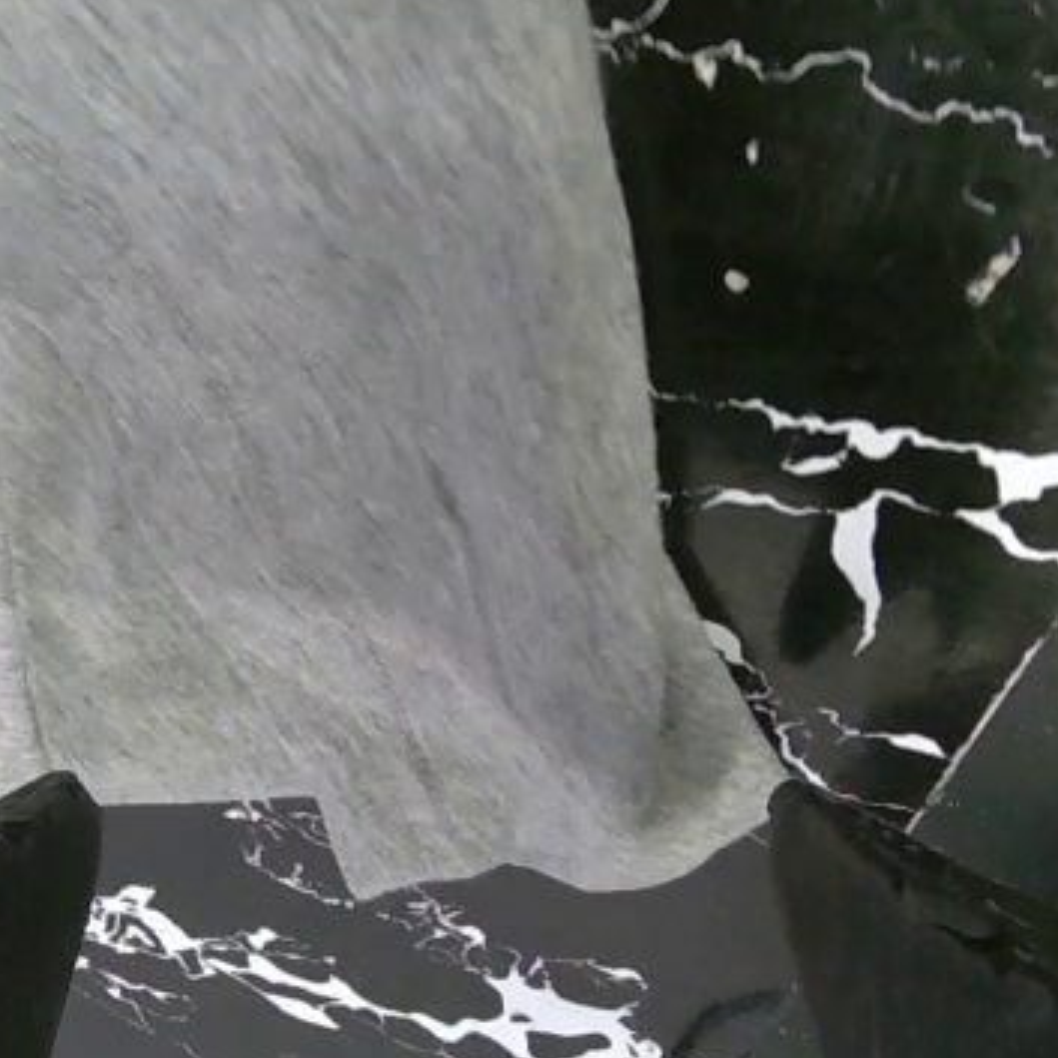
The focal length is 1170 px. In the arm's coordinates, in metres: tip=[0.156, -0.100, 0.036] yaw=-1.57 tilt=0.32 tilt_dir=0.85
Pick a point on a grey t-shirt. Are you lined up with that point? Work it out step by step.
Grey t-shirt: pixel (73, 346)
Spot straight below the gripper: (473, 689)
Gap right in the picture ≈ -0.055 m
Gap up in the picture ≈ 0.044 m
Picture right, in the arm's axes = (cos(yaw), sin(yaw)) = (cos(-1.57), sin(-1.57)) = (0.001, -1.000)
Picture up, in the arm's axes = (-sin(yaw), cos(yaw)) = (1.000, 0.001)
Move = gap right · picture right + gap up · picture up = -0.055 · (0.001, -1.000) + 0.044 · (1.000, 0.001) = (0.044, 0.055) m
New position = tip + move = (0.156, -0.100) + (0.044, 0.055) = (0.200, -0.045) m
Distance to move = √(0.044² + 0.055²) = 0.070 m
Lined up (within 0.02 m)? 0.070 ≥ 0.02, so no
